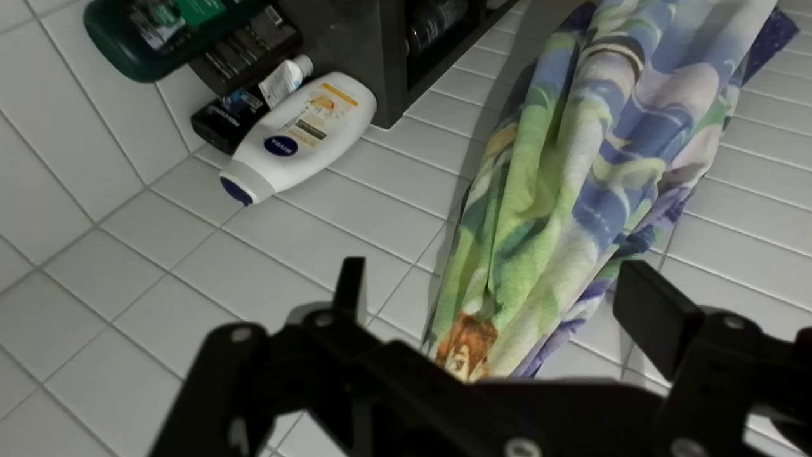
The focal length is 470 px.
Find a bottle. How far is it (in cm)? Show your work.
Location: (302, 135)
Opposite edges: (229, 194), (364, 86)
Size in the image = √((364 - 229)² + (194 - 86)²) = 173 px
Real size ≈ 23.0 cm
Depth = focal length × real size / size in the image = 470 × 23.0 / 173 = 62.5 cm
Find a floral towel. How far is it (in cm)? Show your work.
Location: (616, 145)
Opposite edges: (493, 133), (677, 216)
Size in the image = √((677 - 493)² + (216 - 133)²) = 202 px
Real size ≈ 20.7 cm
Depth = focal length × real size / size in the image = 470 × 20.7 / 202 = 48.2 cm
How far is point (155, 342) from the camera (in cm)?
47.1
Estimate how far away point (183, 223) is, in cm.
57.2
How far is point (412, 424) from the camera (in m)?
0.081
